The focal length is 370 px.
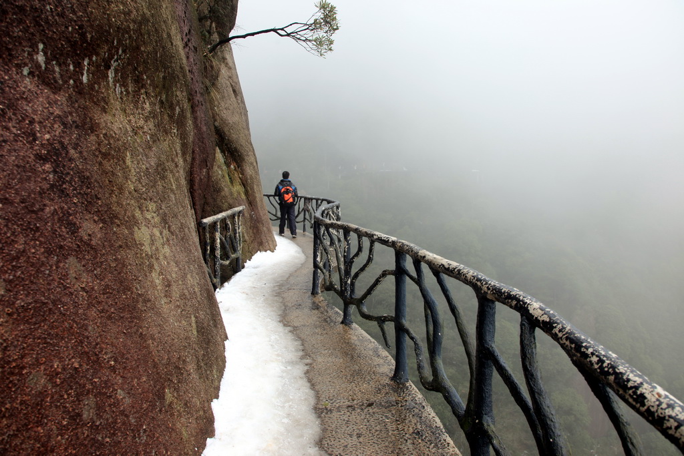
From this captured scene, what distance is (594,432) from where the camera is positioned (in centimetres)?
3888

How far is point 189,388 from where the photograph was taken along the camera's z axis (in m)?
2.23

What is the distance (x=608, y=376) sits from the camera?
1078mm

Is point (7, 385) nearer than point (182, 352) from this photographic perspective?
Yes

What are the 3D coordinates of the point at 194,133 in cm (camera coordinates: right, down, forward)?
(-185, -119, 469)

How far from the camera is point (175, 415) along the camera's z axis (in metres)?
2.03

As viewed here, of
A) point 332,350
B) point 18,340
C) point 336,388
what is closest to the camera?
point 18,340

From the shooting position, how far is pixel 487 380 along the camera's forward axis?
1814 mm

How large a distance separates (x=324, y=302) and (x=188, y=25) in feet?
13.2

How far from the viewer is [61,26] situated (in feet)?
5.71

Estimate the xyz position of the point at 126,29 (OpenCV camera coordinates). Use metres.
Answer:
(-1.28, -1.18, 2.23)

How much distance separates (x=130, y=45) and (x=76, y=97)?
0.67 meters

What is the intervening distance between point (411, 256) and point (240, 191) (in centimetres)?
613

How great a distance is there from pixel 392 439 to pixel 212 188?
16.8 ft

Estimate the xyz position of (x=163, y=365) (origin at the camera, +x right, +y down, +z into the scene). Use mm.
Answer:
(-972, 751, 2041)

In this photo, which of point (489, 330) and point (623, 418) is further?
point (489, 330)

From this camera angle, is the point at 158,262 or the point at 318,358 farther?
the point at 318,358

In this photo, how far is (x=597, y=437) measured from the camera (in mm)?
37750

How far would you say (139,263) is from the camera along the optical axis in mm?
2029

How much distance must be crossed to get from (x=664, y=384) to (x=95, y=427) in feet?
215

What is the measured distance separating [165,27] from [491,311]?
2998 millimetres

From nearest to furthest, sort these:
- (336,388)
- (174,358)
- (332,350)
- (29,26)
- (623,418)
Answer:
(623,418) → (29,26) → (174,358) → (336,388) → (332,350)

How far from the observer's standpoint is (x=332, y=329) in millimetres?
4156
